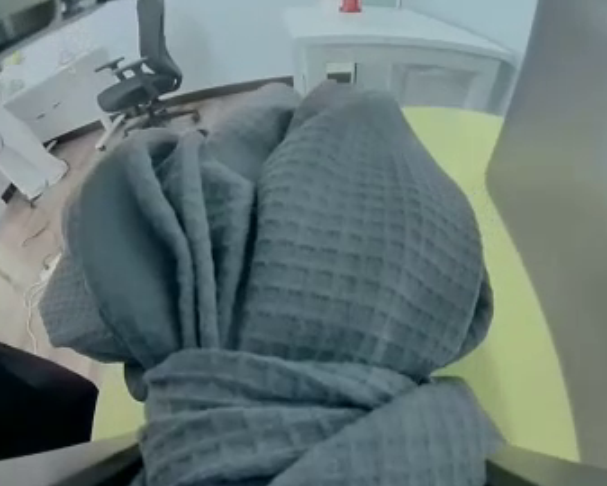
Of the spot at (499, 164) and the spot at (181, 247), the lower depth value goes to the spot at (181, 247).
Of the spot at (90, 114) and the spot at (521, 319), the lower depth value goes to the spot at (521, 319).
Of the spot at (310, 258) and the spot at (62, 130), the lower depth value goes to the spot at (310, 258).
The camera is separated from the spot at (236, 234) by 8 centimeters.
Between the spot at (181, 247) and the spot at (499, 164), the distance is 29 centimeters.
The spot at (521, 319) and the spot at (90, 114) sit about 325 centimeters from each other.
